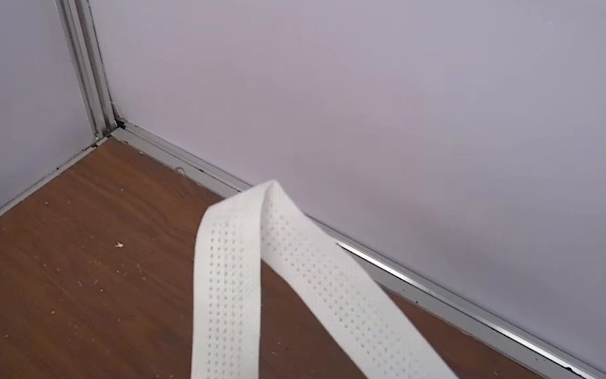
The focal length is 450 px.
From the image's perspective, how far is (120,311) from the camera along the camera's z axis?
469 millimetres

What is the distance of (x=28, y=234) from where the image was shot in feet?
1.74

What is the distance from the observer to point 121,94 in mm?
655

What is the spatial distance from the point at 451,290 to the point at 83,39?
1.815 feet

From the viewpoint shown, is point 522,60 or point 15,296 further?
point 15,296

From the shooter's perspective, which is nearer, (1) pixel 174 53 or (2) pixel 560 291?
(2) pixel 560 291

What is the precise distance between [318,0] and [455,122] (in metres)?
0.15

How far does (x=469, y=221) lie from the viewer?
0.46 metres

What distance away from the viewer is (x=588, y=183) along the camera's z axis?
1.260 ft

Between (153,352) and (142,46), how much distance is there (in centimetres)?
36.2

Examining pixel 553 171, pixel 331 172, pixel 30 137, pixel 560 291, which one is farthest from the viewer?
pixel 30 137

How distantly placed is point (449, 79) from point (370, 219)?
17.0 centimetres

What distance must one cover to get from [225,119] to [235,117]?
0.02m

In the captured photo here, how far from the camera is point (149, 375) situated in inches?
16.67

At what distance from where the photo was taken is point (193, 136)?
614 mm

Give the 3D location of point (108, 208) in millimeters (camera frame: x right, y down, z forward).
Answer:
(-264, 24, 580)

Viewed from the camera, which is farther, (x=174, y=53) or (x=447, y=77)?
(x=174, y=53)

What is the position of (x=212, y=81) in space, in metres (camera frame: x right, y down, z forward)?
(-0.111, -0.118, 0.543)

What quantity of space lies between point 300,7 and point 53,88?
37.8 cm

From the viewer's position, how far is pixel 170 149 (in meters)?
0.65

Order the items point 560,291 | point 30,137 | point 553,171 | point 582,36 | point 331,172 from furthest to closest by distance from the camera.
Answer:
point 30,137
point 331,172
point 560,291
point 553,171
point 582,36

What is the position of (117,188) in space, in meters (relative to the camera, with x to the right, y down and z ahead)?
(-0.264, -0.002, 0.610)

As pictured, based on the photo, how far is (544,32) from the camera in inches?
13.84
